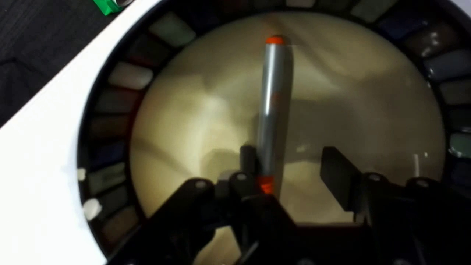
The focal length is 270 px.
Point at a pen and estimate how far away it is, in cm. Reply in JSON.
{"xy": [272, 81], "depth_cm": 14.9}
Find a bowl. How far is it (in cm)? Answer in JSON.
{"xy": [176, 114], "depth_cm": 16.3}
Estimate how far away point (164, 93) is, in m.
0.157
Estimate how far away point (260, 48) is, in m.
0.149
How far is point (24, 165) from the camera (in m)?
0.192
